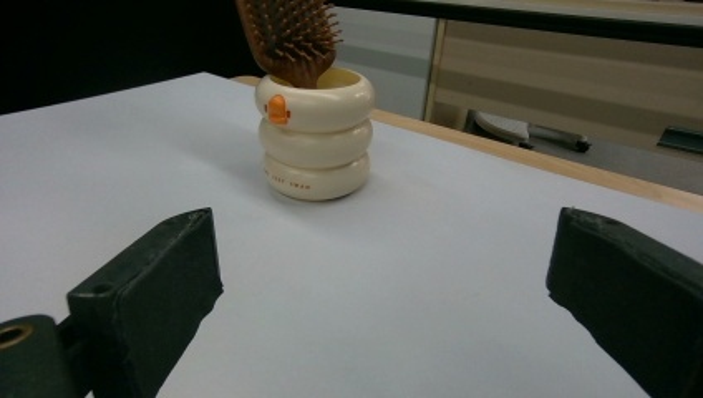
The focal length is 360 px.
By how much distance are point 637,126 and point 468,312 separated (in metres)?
1.323

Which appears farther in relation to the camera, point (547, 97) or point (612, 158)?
point (612, 158)

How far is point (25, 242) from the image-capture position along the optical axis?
0.262m

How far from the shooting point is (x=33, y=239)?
0.871 feet

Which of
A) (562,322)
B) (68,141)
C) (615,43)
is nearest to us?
(562,322)

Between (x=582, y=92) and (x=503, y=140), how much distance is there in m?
0.710

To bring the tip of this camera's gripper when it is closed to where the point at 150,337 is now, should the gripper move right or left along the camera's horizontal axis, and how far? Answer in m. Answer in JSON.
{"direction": "left", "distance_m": 0.045}

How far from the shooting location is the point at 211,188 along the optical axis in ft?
1.102

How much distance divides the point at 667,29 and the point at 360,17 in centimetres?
107.5

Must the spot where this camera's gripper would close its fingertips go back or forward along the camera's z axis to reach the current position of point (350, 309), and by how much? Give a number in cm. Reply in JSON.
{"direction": "forward", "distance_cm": 11.3}

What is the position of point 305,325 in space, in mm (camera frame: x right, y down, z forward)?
(-27, 75, 213)

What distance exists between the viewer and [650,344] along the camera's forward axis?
0.222ft

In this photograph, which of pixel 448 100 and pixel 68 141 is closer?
pixel 68 141

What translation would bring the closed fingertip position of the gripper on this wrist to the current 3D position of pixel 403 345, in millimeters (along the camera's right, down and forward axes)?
(21, 77, 92)

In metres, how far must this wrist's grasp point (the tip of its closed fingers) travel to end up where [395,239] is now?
0.176

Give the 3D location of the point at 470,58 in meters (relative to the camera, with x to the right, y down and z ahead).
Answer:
(0.460, -0.540, 1.387)

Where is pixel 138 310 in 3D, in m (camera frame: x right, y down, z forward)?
(-0.036, 0.019, 0.061)

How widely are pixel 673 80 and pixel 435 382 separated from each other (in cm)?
135.2

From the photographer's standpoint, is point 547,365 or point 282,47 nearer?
point 547,365

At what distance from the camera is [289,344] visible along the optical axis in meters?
0.202

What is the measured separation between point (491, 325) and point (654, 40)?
95.6cm

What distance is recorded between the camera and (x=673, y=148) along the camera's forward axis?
114.4 cm

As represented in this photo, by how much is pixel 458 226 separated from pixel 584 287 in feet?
0.736

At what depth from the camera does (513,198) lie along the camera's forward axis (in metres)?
0.343

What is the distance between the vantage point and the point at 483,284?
9.71 inches

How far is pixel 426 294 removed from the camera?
23.8cm

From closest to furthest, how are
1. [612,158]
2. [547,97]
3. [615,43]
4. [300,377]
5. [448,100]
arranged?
1. [300,377]
2. [615,43]
3. [547,97]
4. [448,100]
5. [612,158]
